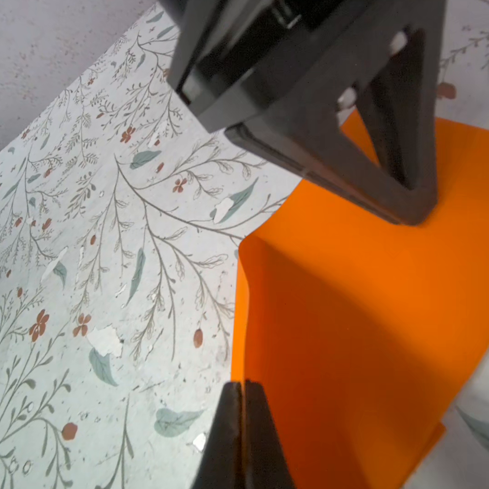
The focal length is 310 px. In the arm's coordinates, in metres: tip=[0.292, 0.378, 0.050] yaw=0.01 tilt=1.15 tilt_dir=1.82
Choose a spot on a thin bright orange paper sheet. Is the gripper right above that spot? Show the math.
Thin bright orange paper sheet: at (373, 308)
Going straight down, the gripper lands at: (277, 411)
Gap right in the image ≈ 0.041 m
Gap up in the image ≈ 0.030 m
Image right, in the arm's axes = (cos(yaw), sin(yaw)) = (cos(0.01), sin(0.01)) = (1.000, 0.010)
Image up, in the arm's axes = (-sin(yaw), cos(yaw)) = (-0.010, 1.000)
Move = gap right · image right + gap up · image up = 0.041 · (1.000, 0.010) + 0.030 · (-0.010, 1.000) = (0.041, 0.030) m
New position = tip + move = (0.292, 0.378) + (0.041, 0.030) = (0.333, 0.408) m
Length of the move = √(0.041² + 0.030²) = 0.051 m
Lined up (within 0.02 m)? 0.051 ≥ 0.02, so no
